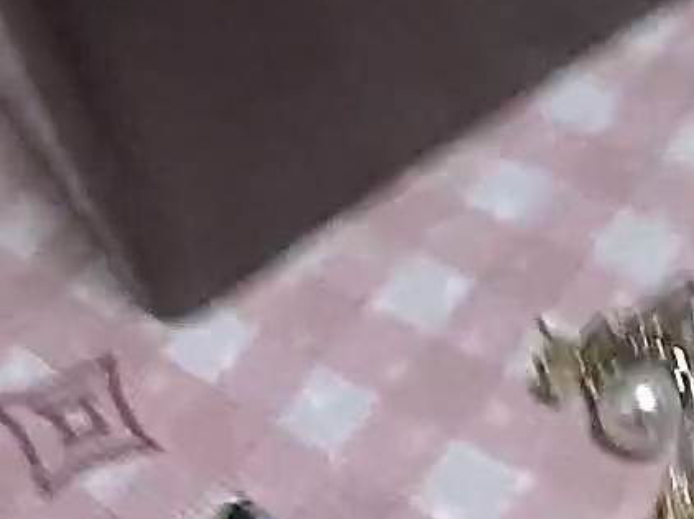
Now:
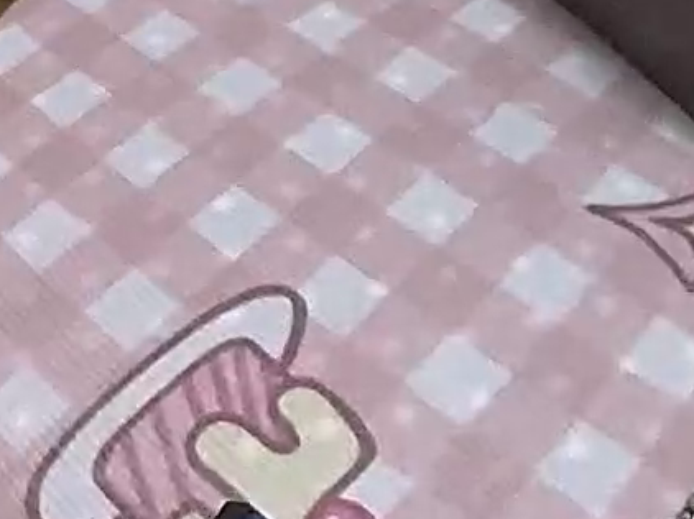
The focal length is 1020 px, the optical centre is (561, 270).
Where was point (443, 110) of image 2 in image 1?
out of view
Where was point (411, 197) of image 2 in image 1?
out of view
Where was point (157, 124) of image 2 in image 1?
out of view
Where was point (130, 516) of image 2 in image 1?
out of view
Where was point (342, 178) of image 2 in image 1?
out of view
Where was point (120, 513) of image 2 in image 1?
out of view
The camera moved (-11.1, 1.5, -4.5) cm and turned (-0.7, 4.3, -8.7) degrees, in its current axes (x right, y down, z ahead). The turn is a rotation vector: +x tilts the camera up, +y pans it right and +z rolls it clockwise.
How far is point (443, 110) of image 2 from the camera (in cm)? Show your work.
In image 1: out of view, so can't triangulate
Estimated depth ≈ 19.0 cm
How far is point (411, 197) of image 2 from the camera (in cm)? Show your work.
In image 1: out of view, so can't triangulate
Estimated depth ≈ 17.6 cm
